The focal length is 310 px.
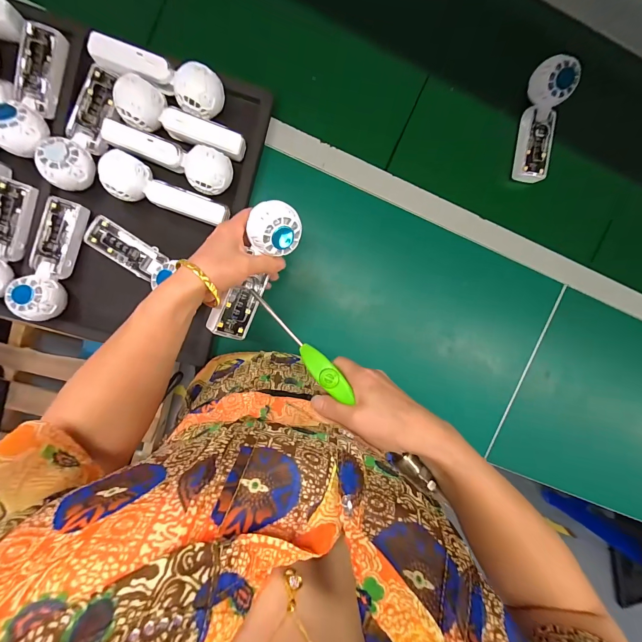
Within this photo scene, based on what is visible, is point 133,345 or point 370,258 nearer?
point 133,345

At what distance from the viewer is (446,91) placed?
0.515 meters

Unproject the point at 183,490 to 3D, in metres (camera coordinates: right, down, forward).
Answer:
(-0.065, 0.080, 0.148)

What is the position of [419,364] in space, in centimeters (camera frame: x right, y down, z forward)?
(18.2, 8.0, 58.0)

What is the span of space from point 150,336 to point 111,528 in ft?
0.641

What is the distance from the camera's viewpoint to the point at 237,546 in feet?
0.445

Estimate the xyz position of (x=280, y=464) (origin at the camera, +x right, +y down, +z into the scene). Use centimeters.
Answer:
(-2.2, 7.9, 17.2)

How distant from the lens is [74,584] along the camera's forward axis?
0.363 feet

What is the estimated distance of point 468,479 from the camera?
26.7cm

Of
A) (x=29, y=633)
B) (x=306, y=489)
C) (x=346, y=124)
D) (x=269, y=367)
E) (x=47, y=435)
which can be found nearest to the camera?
(x=29, y=633)

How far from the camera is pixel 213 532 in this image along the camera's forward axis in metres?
0.141

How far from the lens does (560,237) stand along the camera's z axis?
0.851 meters

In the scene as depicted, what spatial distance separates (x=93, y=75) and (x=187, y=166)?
0.588ft

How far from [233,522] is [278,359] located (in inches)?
11.15

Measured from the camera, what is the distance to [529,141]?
0.501 meters

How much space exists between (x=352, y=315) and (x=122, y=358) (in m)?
0.413

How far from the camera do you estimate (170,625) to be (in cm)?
10.6

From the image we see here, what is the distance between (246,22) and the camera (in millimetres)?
495

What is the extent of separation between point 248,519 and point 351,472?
0.218ft

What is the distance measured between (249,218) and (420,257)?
327 mm

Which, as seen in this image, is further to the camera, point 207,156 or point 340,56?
point 340,56

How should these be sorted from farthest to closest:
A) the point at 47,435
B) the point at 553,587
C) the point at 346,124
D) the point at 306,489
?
1. the point at 346,124
2. the point at 553,587
3. the point at 47,435
4. the point at 306,489

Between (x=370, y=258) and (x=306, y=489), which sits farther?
(x=370, y=258)
